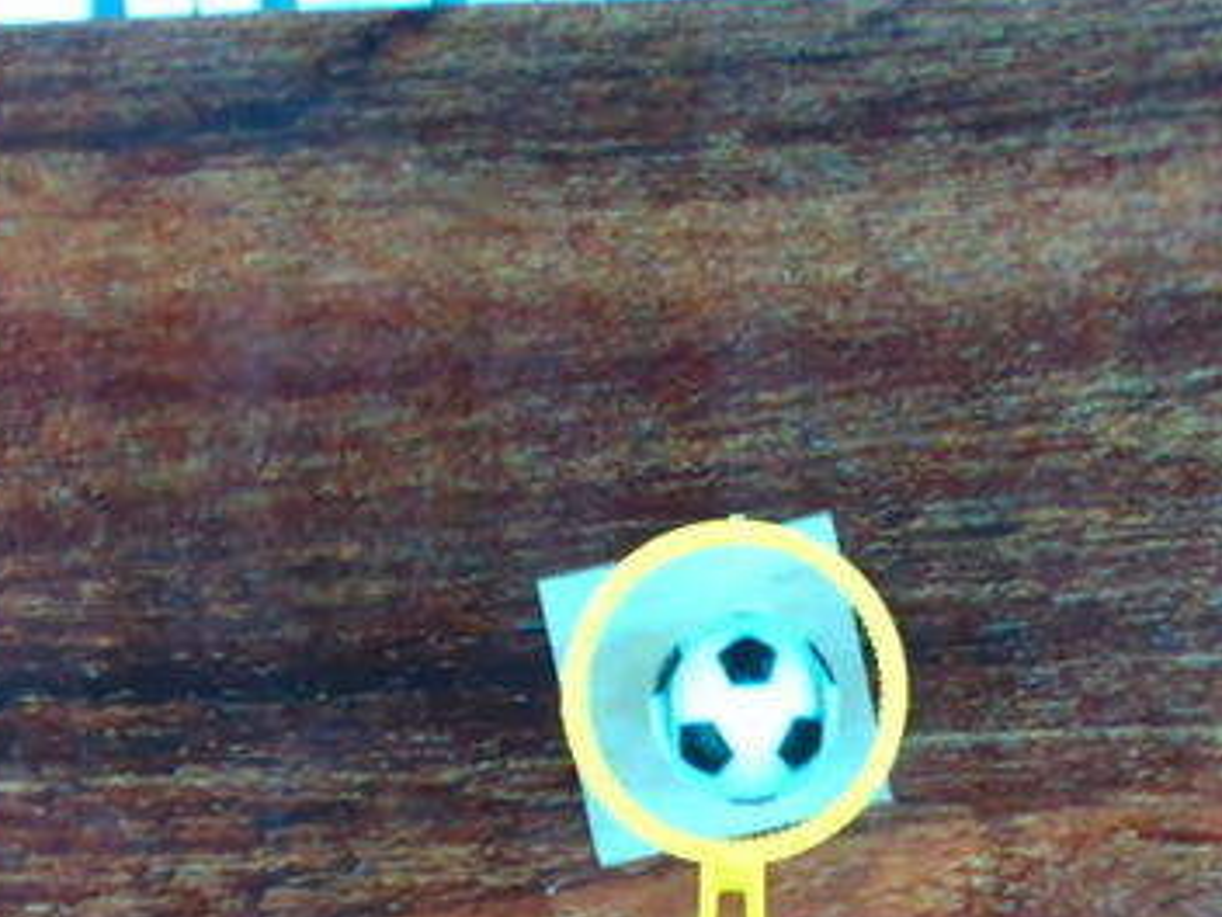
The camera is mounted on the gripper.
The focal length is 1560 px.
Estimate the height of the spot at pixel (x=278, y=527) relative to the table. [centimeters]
Around 0.0 cm.
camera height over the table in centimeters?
Around 37.0 cm.
